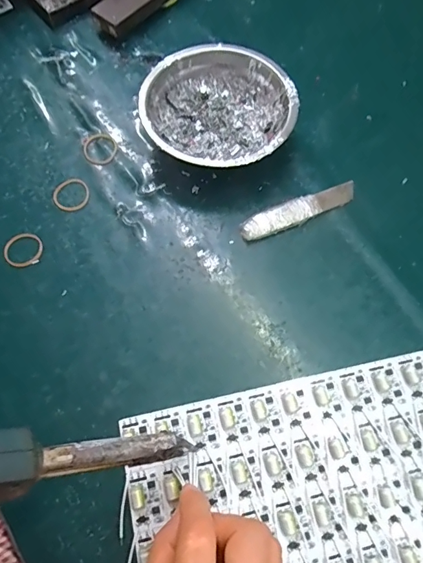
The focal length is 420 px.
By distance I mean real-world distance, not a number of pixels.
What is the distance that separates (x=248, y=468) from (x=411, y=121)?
1.087ft

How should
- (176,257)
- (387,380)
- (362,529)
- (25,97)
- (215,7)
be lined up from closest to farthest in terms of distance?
1. (362,529)
2. (387,380)
3. (176,257)
4. (25,97)
5. (215,7)

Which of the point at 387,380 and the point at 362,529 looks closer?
the point at 362,529

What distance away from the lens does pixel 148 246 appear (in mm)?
342

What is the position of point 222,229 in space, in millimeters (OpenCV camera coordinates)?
(9, -43, 348)

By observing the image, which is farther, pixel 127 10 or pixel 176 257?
pixel 127 10

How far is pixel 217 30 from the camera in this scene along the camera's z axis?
426mm

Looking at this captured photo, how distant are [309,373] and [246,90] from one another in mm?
257

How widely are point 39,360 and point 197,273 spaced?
13.4 centimetres

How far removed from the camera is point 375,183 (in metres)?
0.367

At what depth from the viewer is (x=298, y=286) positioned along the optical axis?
1.087ft

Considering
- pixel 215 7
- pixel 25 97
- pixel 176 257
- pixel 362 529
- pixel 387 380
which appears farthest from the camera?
pixel 215 7

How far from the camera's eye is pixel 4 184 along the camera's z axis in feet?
1.191

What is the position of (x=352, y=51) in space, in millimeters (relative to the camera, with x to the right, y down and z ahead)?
(141, -230, 424)

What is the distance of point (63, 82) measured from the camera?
40.0 cm

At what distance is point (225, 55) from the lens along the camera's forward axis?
37.4 centimetres

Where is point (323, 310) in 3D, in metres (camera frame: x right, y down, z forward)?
(0.085, 0.022, 0.324)

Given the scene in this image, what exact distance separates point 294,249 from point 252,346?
0.286 ft

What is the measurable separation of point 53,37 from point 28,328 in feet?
0.977

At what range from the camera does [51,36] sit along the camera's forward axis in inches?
16.65

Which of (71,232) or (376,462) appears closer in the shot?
(376,462)

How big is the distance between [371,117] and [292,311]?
20.6 centimetres

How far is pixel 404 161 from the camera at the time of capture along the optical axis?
374mm
